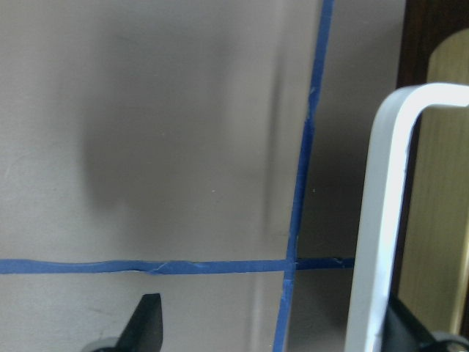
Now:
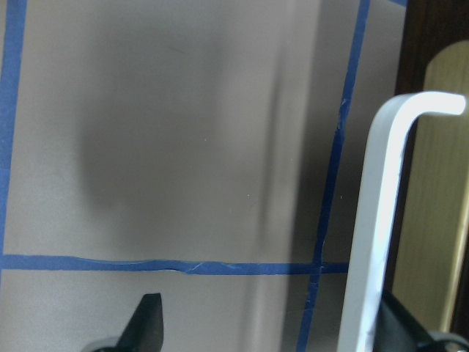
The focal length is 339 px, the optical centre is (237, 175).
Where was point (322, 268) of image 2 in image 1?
[296, 264]
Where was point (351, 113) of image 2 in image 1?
[321, 102]
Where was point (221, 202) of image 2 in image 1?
[184, 198]
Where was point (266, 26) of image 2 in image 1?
[224, 13]
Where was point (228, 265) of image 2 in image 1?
[195, 263]
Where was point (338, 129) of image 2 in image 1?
[307, 119]
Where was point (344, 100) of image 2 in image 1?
[312, 88]
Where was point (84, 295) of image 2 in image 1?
[41, 299]
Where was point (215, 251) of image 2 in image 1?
[181, 249]
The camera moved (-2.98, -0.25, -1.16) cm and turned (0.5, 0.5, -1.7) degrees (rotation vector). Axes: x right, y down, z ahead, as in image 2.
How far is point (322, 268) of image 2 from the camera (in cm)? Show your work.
Match in image 1: (296, 264)
Lens distortion: small
Without the rotation = (296, 264) rotated by (-0.5, -0.5, 1.7) degrees = (290, 269)
Parallax in x = 290 − 322 = -32 px
Pixels from centre = 290 − 237 = 53 px
Depth = (focal length × move right − pixels from centre × move ahead) ÷ parallax = (339 × (-2.98) − 53 × (-1.16)) ÷ (-32) = (-1010.22 − (-61.48)) ÷ (-32) = -948.74 ÷ (-32) = 29.6 cm
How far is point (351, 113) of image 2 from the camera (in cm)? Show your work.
Match in image 1: (321, 102)
Lens distortion: small
Without the rotation = (321, 102) rotated by (-0.5, -0.5, 1.7) degrees = (320, 108)
Parallax in x = 320 − 351 = -31 px
Pixels from centre = 320 − 237 = 83 px
Depth = (focal length × move right − pixels from centre × move ahead) ÷ parallax = (339 × (-2.98) − 83 × (-1.16)) ÷ (-31) = (-1010.22 − (-96.28)) ÷ (-31) = -913.94 ÷ (-31) = 29.5 cm
